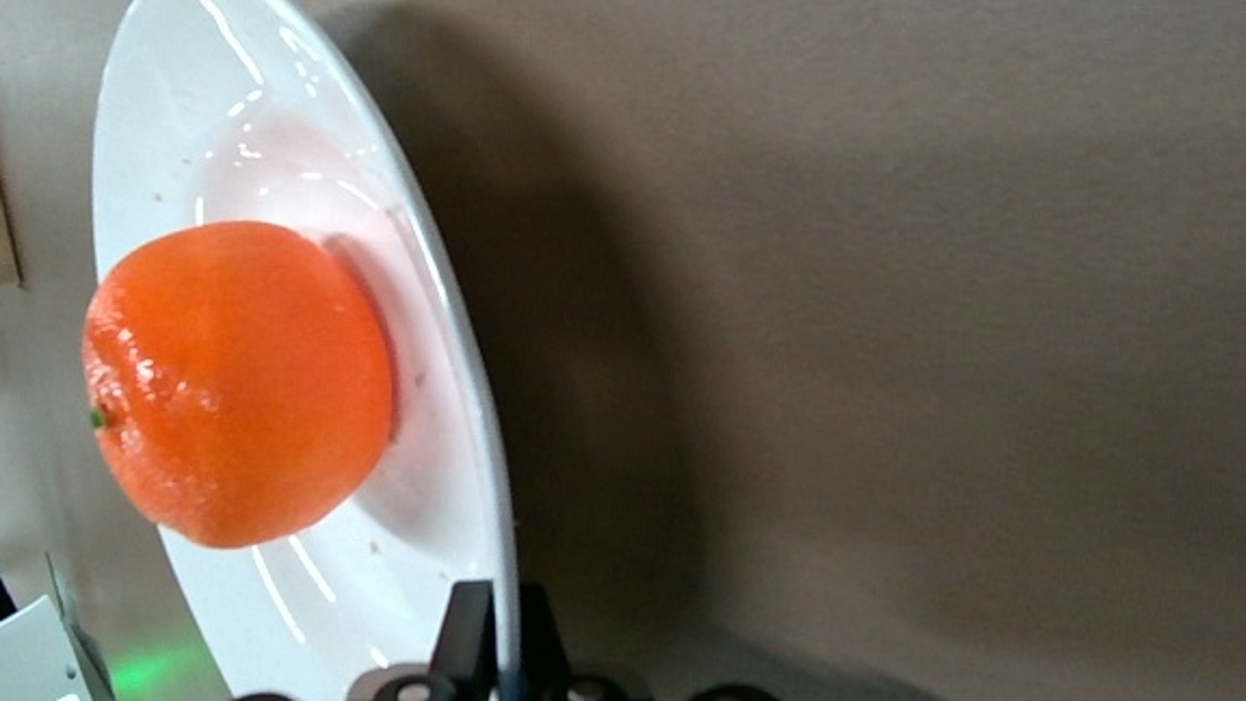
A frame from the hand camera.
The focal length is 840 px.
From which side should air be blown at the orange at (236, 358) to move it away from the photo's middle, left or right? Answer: right
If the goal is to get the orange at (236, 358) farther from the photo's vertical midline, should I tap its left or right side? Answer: right
